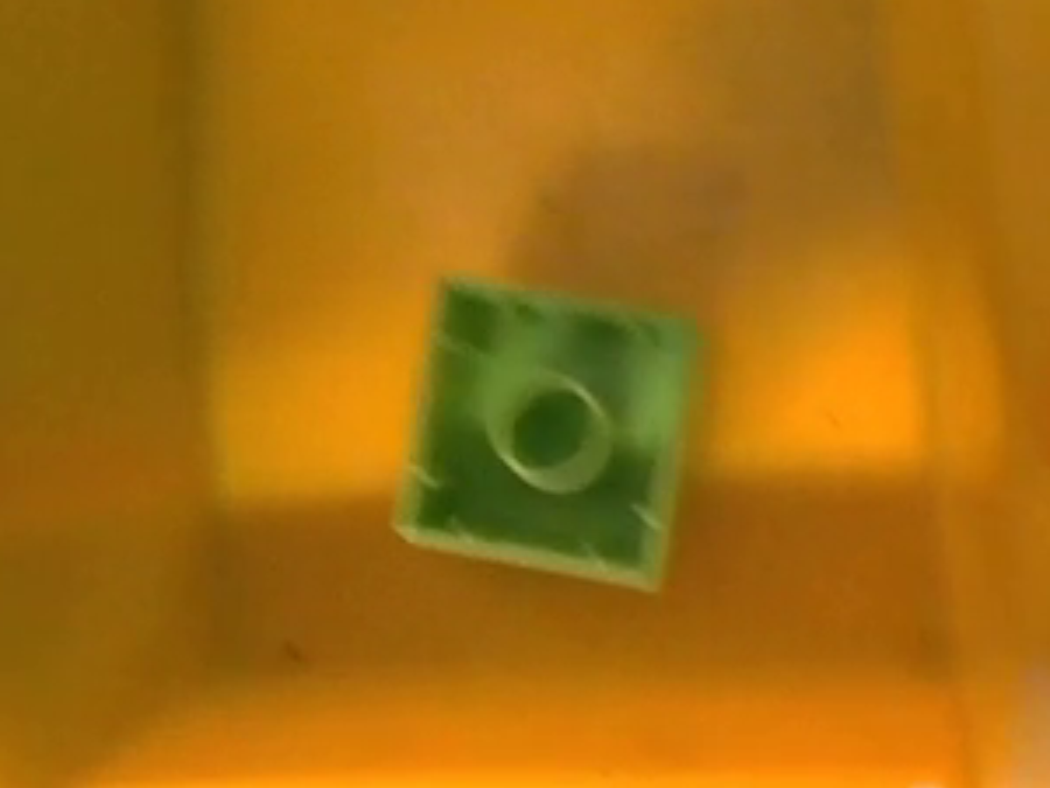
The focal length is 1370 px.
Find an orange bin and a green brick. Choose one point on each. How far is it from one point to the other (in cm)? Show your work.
Orange bin: at (110, 50), depth ≈ 16.9 cm
Green brick: at (544, 464), depth ≈ 16.3 cm
Offset in the image plane ≈ 7.6 cm
Depth offset = 16.9 - 16.3 = 0.6 cm
Total distance = sqrt(offset in the image plane^2 + depth offset^2) = sqrt(7.6^2 + 0.6^2) = 7.6 cm
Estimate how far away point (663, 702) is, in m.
0.154
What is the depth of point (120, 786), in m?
0.149
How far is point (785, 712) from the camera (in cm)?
15.1
